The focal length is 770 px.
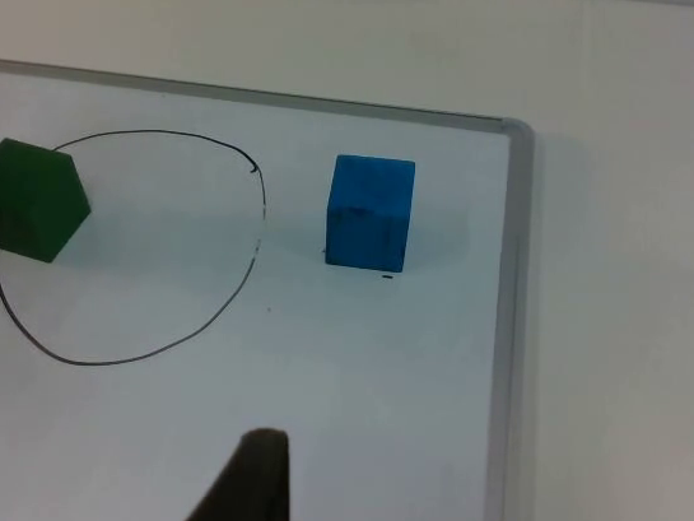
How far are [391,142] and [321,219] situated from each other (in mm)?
93

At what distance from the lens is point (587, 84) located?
24.48 inches

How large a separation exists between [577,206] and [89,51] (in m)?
0.411

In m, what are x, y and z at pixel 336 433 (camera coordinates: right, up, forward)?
(-0.005, -0.092, 0.409)

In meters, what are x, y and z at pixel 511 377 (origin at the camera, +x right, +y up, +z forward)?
(0.092, -0.066, 0.436)

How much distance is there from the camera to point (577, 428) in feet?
1.373

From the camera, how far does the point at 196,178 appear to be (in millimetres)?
539

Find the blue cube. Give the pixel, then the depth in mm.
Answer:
(369, 213), 448 mm

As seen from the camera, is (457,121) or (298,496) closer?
(298,496)

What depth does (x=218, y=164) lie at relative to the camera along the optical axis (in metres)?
0.549

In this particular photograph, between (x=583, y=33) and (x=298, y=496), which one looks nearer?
(x=298, y=496)

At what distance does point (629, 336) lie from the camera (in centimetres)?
45.9

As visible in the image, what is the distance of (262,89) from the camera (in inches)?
24.13

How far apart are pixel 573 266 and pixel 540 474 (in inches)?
5.84

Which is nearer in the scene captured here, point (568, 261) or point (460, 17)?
point (568, 261)

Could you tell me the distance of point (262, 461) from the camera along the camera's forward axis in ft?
0.337

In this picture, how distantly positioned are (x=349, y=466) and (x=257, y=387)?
69 millimetres

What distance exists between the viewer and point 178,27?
672mm

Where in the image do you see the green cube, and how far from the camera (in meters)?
[28, 199], 0.453 meters
